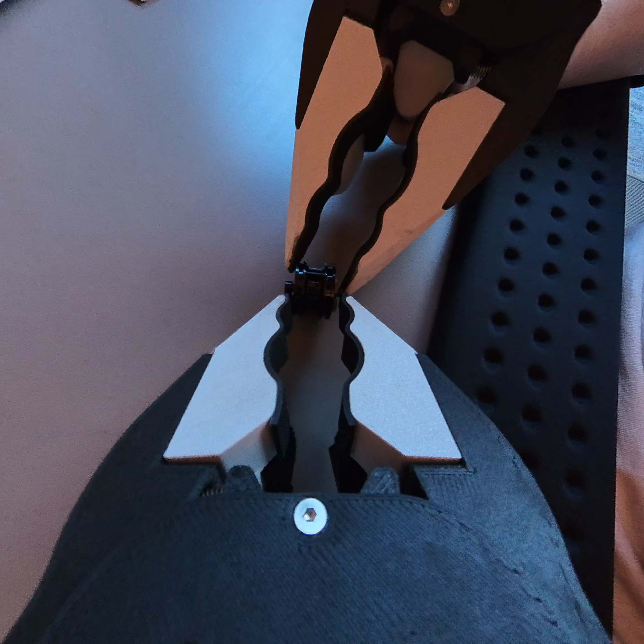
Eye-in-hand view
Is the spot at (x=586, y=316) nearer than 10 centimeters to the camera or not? No
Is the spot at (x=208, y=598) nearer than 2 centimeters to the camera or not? No
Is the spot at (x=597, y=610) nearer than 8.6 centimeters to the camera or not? No
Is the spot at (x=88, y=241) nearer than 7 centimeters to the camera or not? No
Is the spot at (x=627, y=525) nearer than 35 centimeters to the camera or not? Yes
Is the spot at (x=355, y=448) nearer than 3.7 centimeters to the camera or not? No
